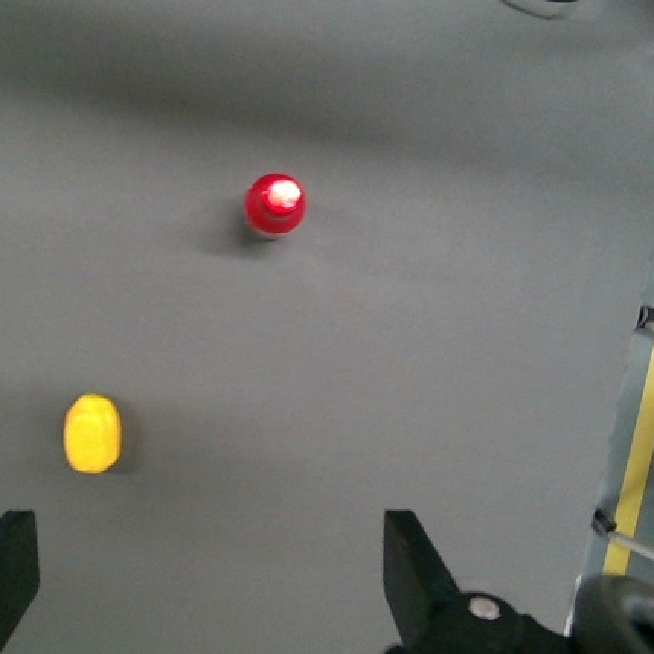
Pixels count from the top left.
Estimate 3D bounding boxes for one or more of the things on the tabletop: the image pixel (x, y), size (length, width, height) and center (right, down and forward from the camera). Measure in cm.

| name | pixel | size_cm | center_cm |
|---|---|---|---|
| yellow oval object | [93, 432] | [7.5, 5.1, 4.2] | [-23.0, 10.6, 56.6] |

